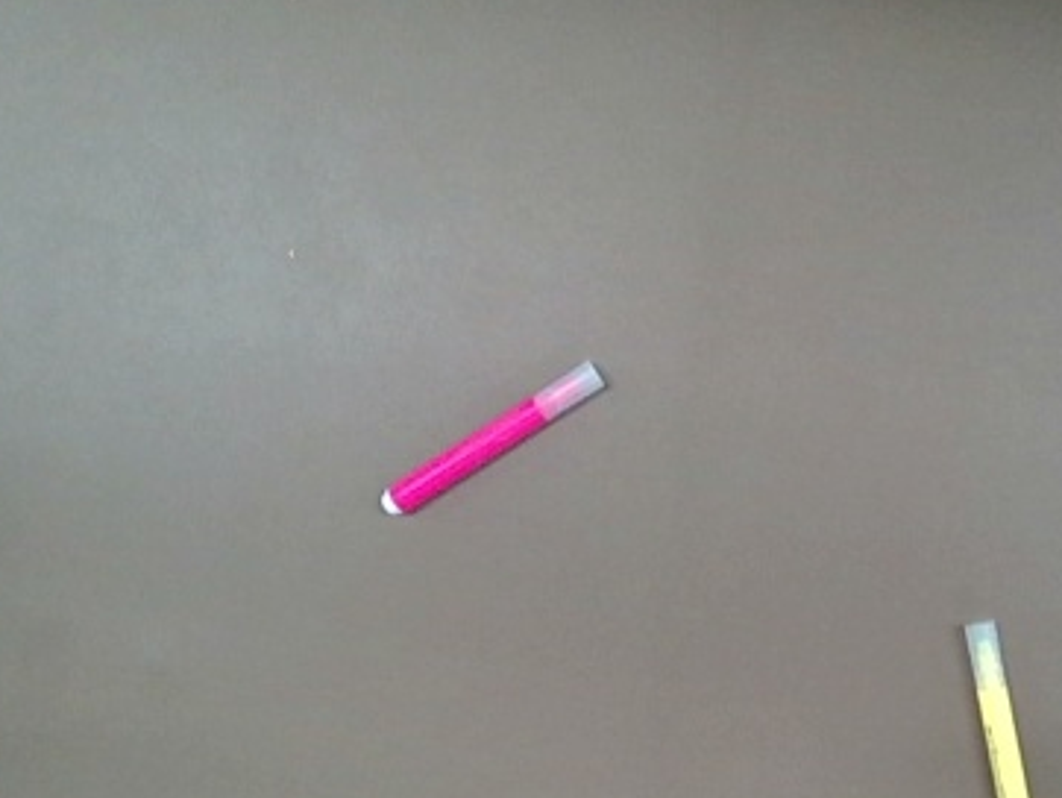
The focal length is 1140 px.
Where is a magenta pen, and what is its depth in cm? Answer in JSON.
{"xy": [579, 385], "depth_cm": 60.3}
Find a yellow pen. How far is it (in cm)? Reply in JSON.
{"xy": [984, 635], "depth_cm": 60.0}
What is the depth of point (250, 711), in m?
0.626
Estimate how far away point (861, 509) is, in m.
0.603
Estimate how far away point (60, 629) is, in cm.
62.8
